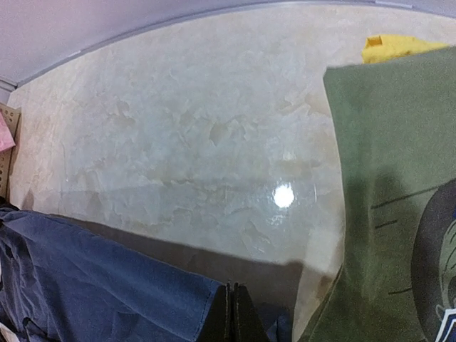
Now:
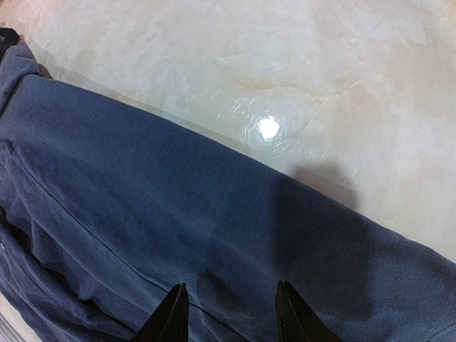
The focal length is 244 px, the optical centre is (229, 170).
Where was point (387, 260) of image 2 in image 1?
out of view
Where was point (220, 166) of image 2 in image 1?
out of view
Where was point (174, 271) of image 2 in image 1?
out of view
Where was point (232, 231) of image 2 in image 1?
out of view
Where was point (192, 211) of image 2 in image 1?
out of view
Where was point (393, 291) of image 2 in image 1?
out of view
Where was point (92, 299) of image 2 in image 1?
out of view
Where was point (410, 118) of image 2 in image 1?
out of view
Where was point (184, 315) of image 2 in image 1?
on the gripper
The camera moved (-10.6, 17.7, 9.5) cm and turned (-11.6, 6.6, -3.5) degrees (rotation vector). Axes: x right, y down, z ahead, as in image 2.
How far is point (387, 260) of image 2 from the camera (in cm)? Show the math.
In image 1: out of view, so can't triangulate
Depth ≈ 9.2 cm
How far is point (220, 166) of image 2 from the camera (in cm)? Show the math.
In image 1: out of view, so can't triangulate
Depth ≈ 11.1 cm
